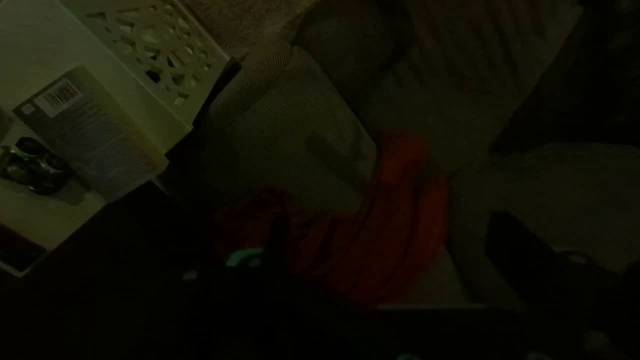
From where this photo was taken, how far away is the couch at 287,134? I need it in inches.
26.9 in

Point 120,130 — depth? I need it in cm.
51.0 cm

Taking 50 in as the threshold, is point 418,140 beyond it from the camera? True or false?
false

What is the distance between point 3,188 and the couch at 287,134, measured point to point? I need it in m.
0.444 m

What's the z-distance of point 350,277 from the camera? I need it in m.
0.719 m

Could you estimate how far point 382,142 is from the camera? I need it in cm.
86.6 cm

